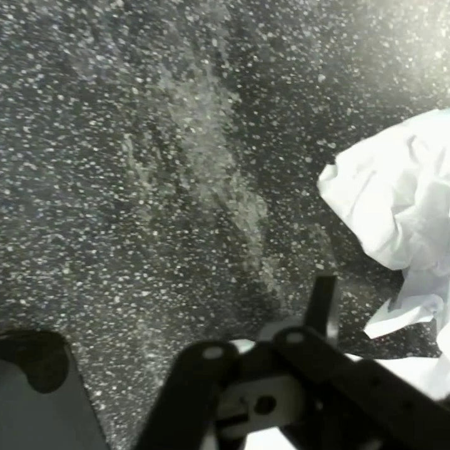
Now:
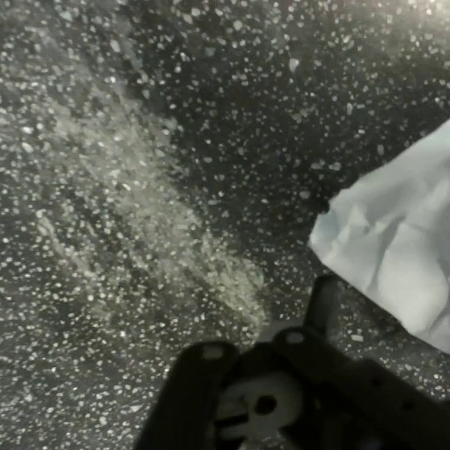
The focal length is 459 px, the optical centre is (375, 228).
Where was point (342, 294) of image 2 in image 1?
[316, 232]
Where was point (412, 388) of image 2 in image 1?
on the gripper
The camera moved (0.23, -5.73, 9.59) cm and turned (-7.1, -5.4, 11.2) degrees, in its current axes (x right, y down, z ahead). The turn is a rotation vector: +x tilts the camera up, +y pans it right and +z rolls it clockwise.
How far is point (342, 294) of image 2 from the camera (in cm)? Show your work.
Match in image 1: (316, 232)
Lens distortion: small
Without the rotation = (316, 232) rotated by (7.1, 5.4, -11.2) degrees = (356, 183)
Disparity in y = 183 - 294 = -111 px
Pixels from centre = 183 - 228 = -45 px
Depth = (focal length * move down - pixels from centre * move ahead) / disparity = (459 * (-5.73) - (-45) * 9.59) / (-111) = (-2630.07 - (-431.55)) / (-111) = -2198.52 / (-111) = 19.8 cm
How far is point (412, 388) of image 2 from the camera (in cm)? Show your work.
Match in image 1: it moves with the camera, so can't triangulate
Estimated depth ≈ 9.0 cm
